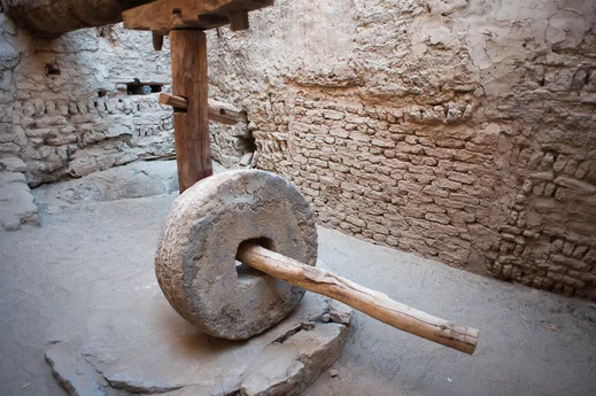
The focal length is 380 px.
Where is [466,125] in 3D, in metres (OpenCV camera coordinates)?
(1.76, -0.76, 3.93)

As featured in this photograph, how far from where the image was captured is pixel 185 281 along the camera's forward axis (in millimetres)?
2440

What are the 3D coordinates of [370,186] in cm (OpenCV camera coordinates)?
(93, -15, 484)

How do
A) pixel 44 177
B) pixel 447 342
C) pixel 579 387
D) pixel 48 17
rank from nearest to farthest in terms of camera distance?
pixel 447 342
pixel 579 387
pixel 48 17
pixel 44 177

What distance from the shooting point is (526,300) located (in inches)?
148

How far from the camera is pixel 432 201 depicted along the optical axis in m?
4.34

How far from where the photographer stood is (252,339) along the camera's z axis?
2.86 metres

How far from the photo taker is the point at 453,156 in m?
4.09

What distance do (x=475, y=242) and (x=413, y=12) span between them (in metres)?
2.59

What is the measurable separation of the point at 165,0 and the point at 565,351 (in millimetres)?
4574

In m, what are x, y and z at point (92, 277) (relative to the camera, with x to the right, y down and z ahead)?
(-1.94, 0.75, 3.62)

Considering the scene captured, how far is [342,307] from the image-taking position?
3303 mm

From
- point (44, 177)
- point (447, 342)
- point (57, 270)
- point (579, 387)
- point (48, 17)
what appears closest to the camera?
point (447, 342)

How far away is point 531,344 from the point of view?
10.6ft

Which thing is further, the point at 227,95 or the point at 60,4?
the point at 227,95

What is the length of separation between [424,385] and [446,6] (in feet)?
11.6

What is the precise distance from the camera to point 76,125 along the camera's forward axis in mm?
5684

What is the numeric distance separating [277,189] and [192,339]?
1.28 meters

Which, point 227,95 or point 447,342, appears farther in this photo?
point 227,95

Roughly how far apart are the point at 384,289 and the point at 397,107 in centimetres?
208

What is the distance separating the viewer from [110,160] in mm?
6166

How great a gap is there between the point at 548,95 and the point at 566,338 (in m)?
2.16

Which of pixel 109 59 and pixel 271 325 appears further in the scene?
pixel 109 59
